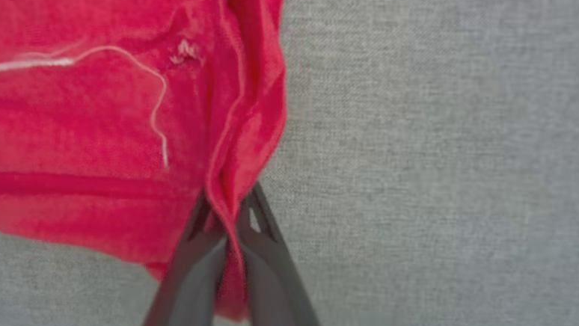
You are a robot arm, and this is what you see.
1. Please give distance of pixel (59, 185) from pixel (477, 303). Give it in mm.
Approx. 148 millimeters
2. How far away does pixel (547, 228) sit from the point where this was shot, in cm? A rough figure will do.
Approx. 14 centimeters
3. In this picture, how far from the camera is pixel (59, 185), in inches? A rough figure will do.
Approx. 4 inches
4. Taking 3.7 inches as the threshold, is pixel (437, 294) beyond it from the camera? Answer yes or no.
Yes
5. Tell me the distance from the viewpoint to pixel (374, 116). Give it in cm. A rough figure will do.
Approx. 12 centimeters
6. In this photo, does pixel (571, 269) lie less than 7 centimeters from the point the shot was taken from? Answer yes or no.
No
